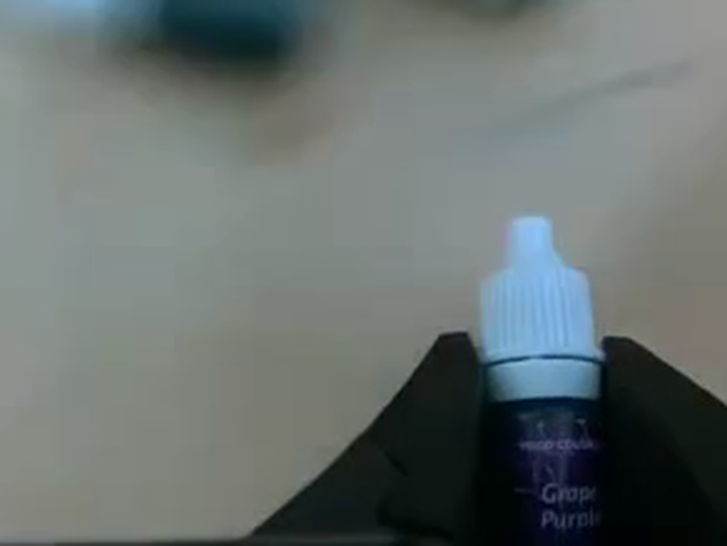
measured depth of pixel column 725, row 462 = 6.8 centimeters
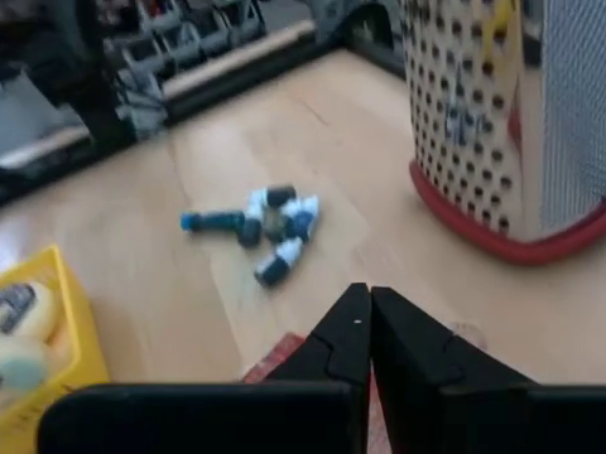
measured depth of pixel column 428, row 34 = 21.7 centimeters
